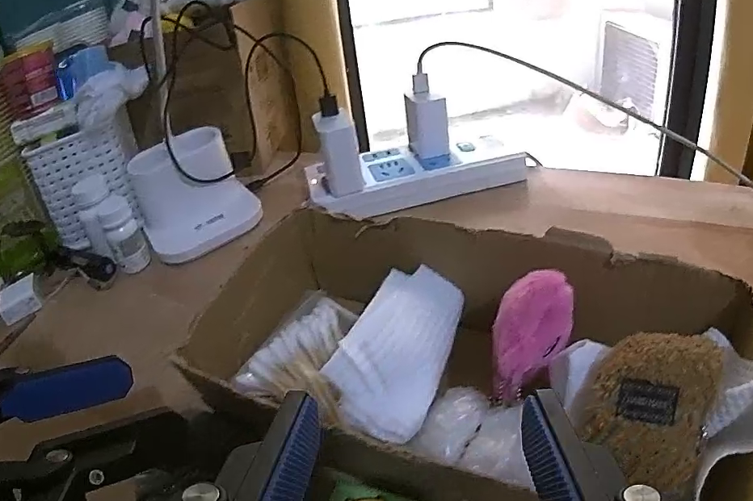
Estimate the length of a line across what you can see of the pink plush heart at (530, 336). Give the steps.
Real span ≈ 3.5 cm
Edges: (492, 336), (570, 336)
Span in the image = 570 - 492 = 78 px
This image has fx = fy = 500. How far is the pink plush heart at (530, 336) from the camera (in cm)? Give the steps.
Depth = focal length × real span / span in the image = 500 × 3.5 / 78 = 22.4 cm
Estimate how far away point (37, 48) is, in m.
0.31
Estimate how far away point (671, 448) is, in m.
0.17
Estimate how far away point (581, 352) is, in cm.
20.8
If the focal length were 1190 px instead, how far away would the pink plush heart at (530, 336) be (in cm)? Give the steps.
Depth = focal length × real span / span in the image = 1190 × 3.5 / 78 = 53.4 cm
